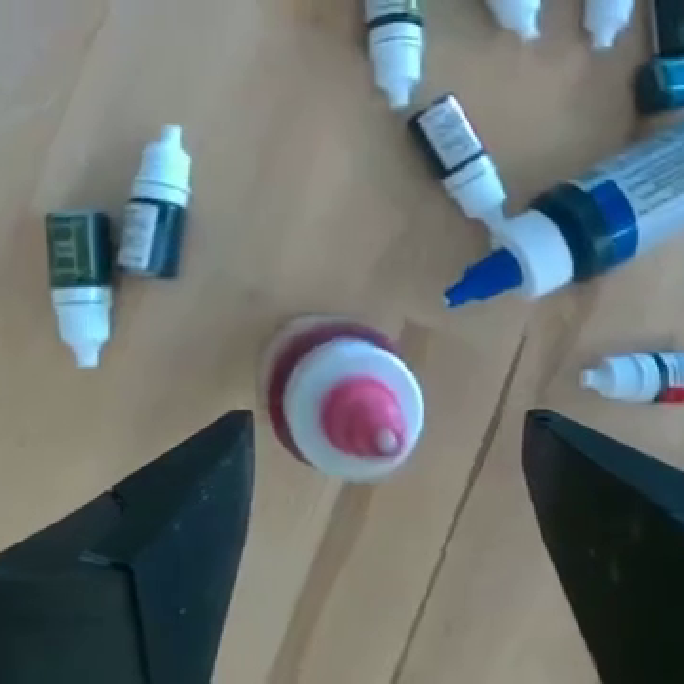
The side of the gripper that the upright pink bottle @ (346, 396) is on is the left.
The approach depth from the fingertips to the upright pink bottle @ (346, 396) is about 0.8 cm.
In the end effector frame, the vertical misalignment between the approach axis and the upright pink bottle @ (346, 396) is 0.5 cm up.
